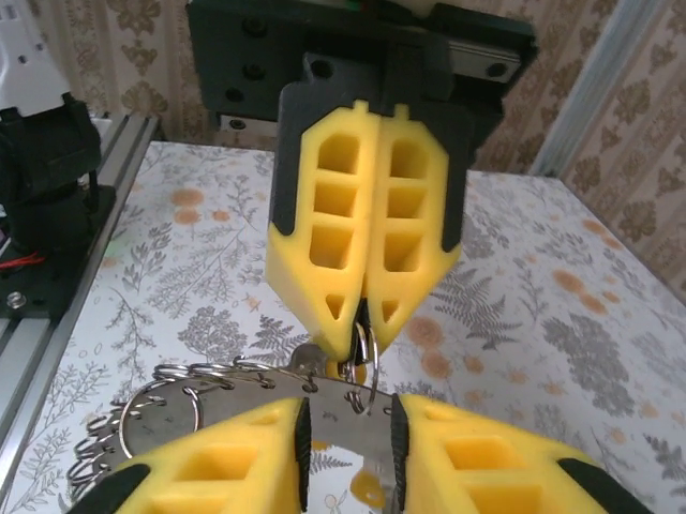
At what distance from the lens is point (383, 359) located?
38.9 cm

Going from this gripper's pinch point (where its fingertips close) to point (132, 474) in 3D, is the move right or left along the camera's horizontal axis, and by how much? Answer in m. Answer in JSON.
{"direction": "left", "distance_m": 0.033}

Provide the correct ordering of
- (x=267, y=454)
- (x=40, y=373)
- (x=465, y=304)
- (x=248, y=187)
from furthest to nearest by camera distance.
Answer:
(x=248, y=187) > (x=465, y=304) > (x=40, y=373) > (x=267, y=454)

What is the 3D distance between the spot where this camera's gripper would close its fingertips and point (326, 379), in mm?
17

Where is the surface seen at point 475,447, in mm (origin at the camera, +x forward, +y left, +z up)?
(71, -22, -32)

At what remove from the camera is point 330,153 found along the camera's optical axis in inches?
4.34

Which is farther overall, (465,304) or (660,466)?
(465,304)

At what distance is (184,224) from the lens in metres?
0.48

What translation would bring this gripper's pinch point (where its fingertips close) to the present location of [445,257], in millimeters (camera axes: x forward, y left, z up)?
(18, -25, 35)

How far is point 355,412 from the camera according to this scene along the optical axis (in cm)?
11.2

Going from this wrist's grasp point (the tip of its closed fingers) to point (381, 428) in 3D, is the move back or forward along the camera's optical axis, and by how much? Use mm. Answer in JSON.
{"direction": "forward", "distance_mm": 20}

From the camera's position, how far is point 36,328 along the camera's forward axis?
13.78 inches

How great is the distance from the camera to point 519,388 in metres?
0.39

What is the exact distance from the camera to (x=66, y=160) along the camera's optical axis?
34.6 centimetres

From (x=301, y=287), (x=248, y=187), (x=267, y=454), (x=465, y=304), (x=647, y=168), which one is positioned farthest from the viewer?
(x=647, y=168)

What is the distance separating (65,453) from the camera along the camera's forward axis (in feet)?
0.92

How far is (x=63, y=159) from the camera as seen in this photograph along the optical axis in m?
0.34

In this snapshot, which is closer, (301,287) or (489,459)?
(489,459)

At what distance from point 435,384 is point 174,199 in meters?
0.37

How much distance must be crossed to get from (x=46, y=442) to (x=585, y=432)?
430 millimetres

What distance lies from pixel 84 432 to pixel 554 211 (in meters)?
0.68

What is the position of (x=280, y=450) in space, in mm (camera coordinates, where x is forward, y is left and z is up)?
(68, 11, -32)

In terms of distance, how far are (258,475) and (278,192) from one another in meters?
0.06

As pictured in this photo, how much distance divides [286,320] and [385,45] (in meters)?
0.32

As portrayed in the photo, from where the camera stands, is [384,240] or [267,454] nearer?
[267,454]

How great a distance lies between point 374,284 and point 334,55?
64 millimetres

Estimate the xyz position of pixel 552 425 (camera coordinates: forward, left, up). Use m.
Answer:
(0.368, -0.183, -0.150)
